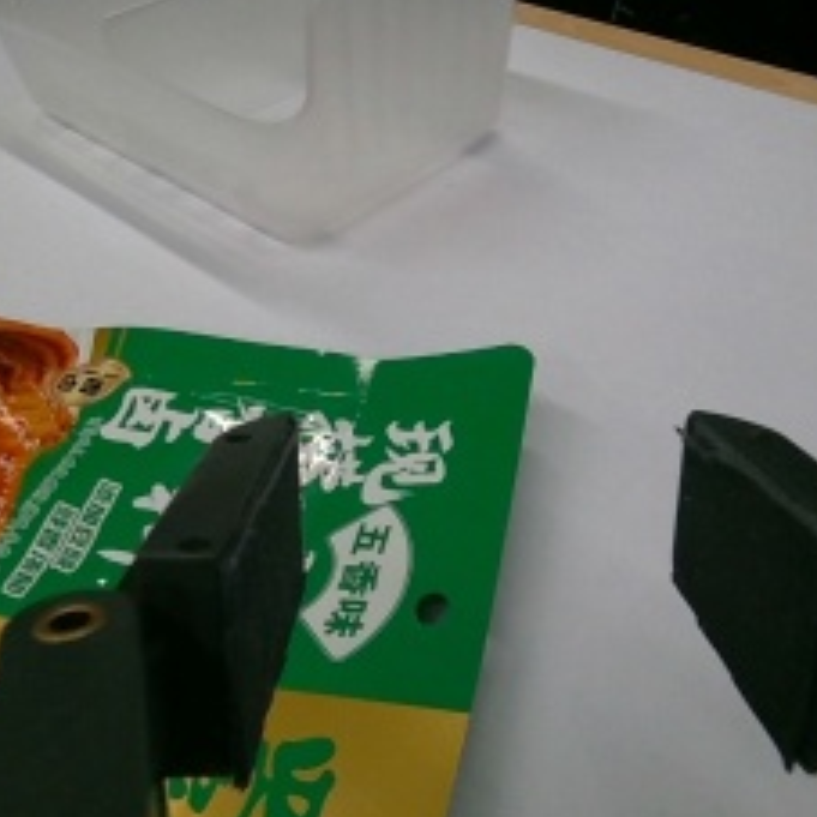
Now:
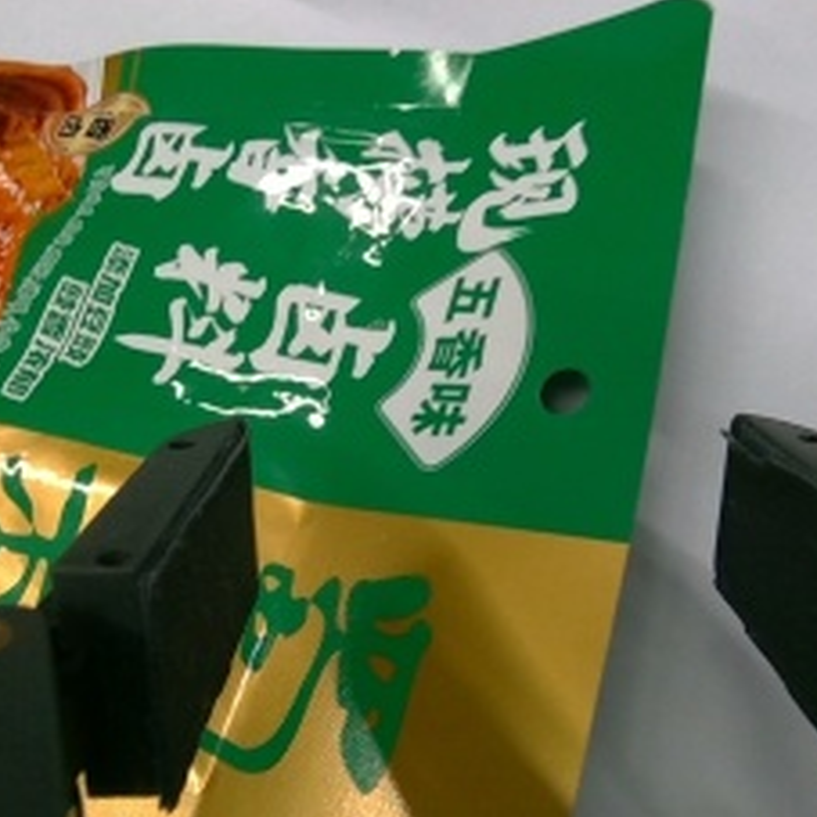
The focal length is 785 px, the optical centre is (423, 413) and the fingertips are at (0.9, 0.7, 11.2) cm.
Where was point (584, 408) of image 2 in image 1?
[444, 620]
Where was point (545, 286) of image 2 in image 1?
[421, 534]
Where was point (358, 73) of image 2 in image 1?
[291, 365]
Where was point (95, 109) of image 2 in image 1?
[85, 369]
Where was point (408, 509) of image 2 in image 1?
[320, 689]
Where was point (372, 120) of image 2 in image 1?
[302, 401]
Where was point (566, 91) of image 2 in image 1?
[439, 397]
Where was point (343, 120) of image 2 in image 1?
[281, 399]
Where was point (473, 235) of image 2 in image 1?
[373, 493]
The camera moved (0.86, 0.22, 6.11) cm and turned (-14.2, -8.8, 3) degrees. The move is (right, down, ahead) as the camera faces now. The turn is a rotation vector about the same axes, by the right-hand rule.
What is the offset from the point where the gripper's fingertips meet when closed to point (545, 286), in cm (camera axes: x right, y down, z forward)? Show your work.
Match in image 1: (421, 534)
Lens distortion: small
Corrected for the turn = (421, 534) rotated by (14.2, 8.8, -3) degrees = (544, 335)
Parallax in y = 335 - 286 = 49 px
Pixels from centre = 335 - 413 = -78 px
Depth = (focal length · move down - pixels from centre · move ahead) / parallax = (785 · 0.22 - (-78) · 6.11) / 49 = (172.7 - (-476.58)) / 49 = 649.28 / 49 = 13.3 cm
Right of the camera = (x - centre x) · depth / focal length = (545 - 423) · 13.3 / 785 = 2.1 cm
Down from the camera = (y - centre y) · depth / focal length = (286 - 413) · 13.3 / 785 = -2.2 cm
Offset = (right, down, depth) - fingertips = (2.1, -2.2, 13.3) - (0.9, 0.7, 11.2) = (1.2, -2.9, 2.1) cm
Would closing now pinch that exact spot? no
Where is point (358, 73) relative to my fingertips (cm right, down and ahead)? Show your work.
Match in image 1: (291, 365)
Lens distortion: small
Corrected for the turn = (291, 365) rotated by (14.2, 8.8, -3) degrees = (402, 169)
Parallax in y = 169 - 73 = 96 px
Pixels from centre = 169 - 413 = -244 px
Depth = (focal length · move down - pixels from centre · move ahead) / parallax = (785 · 0.22 - (-244) · 6.11) / 96 = (172.7 - (-1490.84)) / 96 = 1663.54 / 96 = 17.3 cm
Right of the camera = (x - centre x) · depth / focal length = (358 - 423) · 17.3 / 785 = -1.4 cm
Down from the camera = (y - centre y) · depth / focal length = (73 - 413) · 17.3 / 785 = -7.5 cm
Offset = (right, down, depth) - fingertips = (-1.4, -7.5, 17.3) - (0.9, 0.7, 11.2) = (-2.3, -8.2, 6.1) cm
Would closing now pinch that exact spot? no
